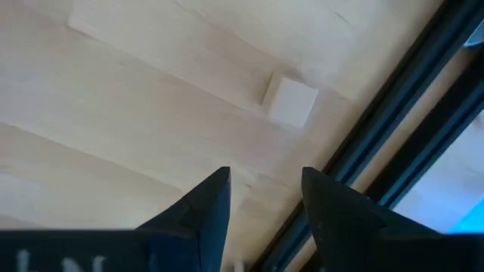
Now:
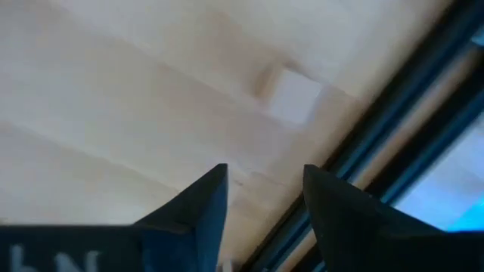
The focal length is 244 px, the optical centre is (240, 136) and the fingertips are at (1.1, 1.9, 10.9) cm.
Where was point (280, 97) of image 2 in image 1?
[280, 104]
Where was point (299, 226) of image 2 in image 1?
[303, 227]
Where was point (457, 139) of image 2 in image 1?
[453, 135]
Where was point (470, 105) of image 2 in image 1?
[465, 102]
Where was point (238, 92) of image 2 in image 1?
[242, 100]
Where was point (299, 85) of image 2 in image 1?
[298, 91]
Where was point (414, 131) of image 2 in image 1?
[412, 130]
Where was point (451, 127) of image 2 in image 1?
[447, 124]
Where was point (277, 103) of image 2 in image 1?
[278, 110]
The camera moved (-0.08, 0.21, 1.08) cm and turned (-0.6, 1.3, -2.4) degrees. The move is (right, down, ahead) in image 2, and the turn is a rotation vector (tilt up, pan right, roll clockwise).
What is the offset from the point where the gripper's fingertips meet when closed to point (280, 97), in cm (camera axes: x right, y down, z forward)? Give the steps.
In image 1: (280, 104)
Lens distortion: small
With the camera's turn undone = (280, 104) rotated by (0.6, -1.3, 2.4) degrees = (276, 103)
Shift in y = 103 - 97 = 6 px, too small to triangulate
Depth ≈ 15.9 cm
Right of the camera = (x - centre x) * depth / focal length = (280 - 240) * 15.9 / 244 = 2.6 cm
Down from the camera = (y - centre y) * depth / focal length = (97 - 136) * 15.9 / 244 = -2.5 cm
Offset = (right, down, depth) - fingertips = (2.6, -2.5, 15.9) - (1.1, 1.9, 10.9) = (1.5, -4.4, 5.0) cm
Between the fingers? no
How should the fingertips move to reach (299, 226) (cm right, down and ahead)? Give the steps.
In image 1: (303, 227)
Lens distortion: small
With the camera's turn undone = (303, 227) rotated by (0.6, -1.3, 2.4) degrees = (293, 226)
Shift in x = 293 - 299 = -6 px, too small to triangulate
Depth ≈ 22.6 cm
Right of the camera = (x - centre x) * depth / focal length = (299 - 240) * 22.6 / 244 = 5.5 cm
Down from the camera = (y - centre y) * depth / focal length = (226 - 136) * 22.6 / 244 = 8.3 cm
Offset = (right, down, depth) - fingertips = (5.5, 8.3, 22.6) - (1.1, 1.9, 10.9) = (4.4, 6.4, 11.7) cm
Between the fingers? no
